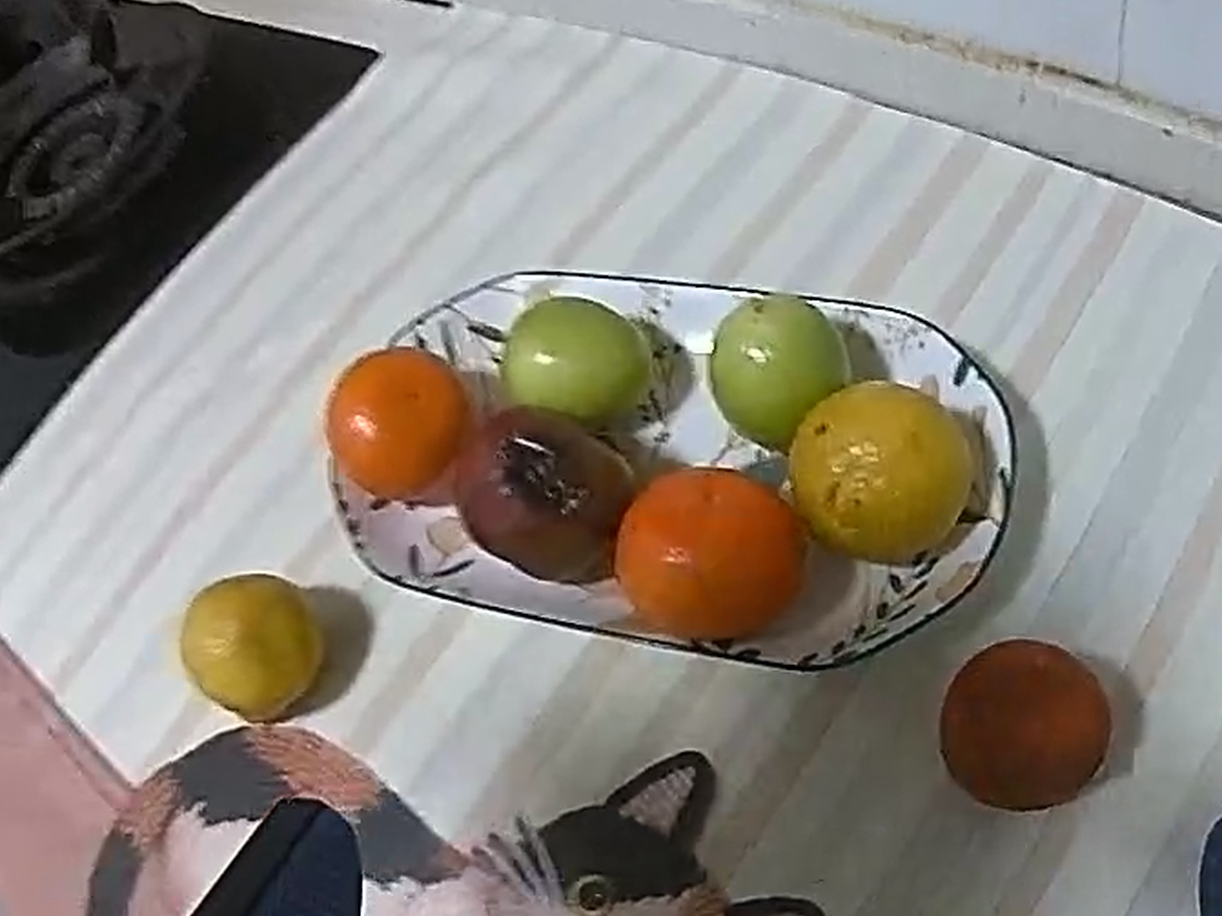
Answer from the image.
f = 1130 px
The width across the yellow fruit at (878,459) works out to 6.2cm.
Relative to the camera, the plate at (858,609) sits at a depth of 40.0cm.
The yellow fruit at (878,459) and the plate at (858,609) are 6.1cm apart.
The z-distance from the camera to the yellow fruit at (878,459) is 36.8cm.
